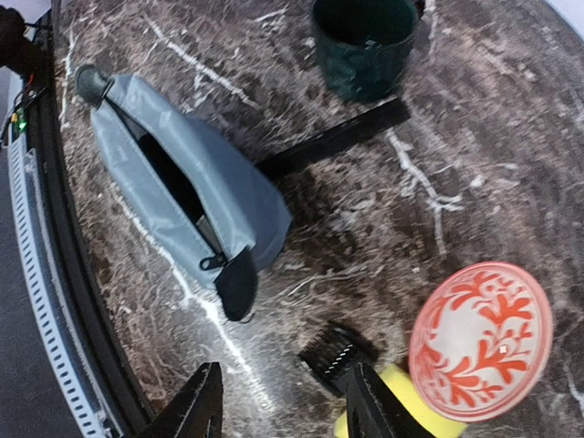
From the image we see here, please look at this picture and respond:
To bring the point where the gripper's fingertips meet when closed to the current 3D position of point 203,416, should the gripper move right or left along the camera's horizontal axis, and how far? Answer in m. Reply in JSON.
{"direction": "left", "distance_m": 0.023}

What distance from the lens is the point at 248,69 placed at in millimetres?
308

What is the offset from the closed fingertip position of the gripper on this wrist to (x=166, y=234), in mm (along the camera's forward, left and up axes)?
(102, 77, 43)

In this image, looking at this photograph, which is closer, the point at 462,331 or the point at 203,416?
the point at 203,416

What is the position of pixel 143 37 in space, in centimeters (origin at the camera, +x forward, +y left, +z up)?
(35.4, 19.4, 25.2)

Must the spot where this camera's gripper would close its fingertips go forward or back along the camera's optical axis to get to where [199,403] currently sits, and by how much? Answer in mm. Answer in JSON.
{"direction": "back", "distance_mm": 23}

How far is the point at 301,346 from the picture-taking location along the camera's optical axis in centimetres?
24.6

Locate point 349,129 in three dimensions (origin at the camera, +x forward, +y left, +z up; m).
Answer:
(0.274, -0.060, 0.083)

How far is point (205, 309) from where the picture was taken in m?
0.266

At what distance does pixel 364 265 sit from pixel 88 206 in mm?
304

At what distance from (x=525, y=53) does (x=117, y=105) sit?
0.434m

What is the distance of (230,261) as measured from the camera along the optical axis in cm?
17.1

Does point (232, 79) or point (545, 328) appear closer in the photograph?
point (545, 328)

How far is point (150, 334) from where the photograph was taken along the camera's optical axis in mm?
271

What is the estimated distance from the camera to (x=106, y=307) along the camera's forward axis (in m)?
0.285

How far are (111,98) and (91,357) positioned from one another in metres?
0.267

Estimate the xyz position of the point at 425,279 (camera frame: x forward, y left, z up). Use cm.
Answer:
(23.9, -11.8, -5.0)

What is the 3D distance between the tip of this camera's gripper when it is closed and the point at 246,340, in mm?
172

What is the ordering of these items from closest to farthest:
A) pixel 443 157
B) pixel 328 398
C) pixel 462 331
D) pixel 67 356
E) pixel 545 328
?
pixel 545 328 < pixel 462 331 < pixel 328 398 < pixel 443 157 < pixel 67 356

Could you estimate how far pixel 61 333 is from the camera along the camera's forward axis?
287 mm

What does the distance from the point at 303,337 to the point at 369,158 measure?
0.164 metres

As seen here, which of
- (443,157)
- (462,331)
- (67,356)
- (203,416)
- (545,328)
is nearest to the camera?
(203,416)

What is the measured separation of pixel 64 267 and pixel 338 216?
1.029ft

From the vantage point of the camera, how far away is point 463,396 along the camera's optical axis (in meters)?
0.182

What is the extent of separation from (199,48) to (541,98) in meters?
0.400

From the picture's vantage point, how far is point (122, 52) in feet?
1.169

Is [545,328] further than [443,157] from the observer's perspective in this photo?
No
